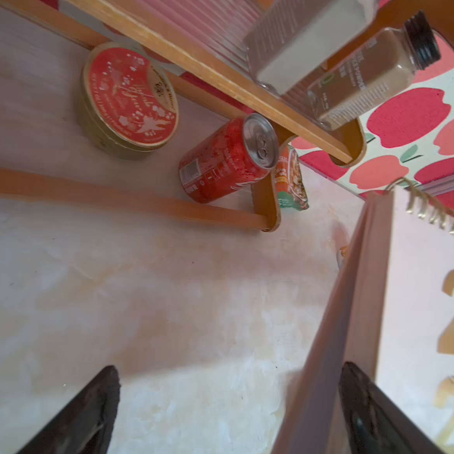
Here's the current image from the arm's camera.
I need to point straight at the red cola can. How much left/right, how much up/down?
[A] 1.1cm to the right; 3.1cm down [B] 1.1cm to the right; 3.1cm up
B
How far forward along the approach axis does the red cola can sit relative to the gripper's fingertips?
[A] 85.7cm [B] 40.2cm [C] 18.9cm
C
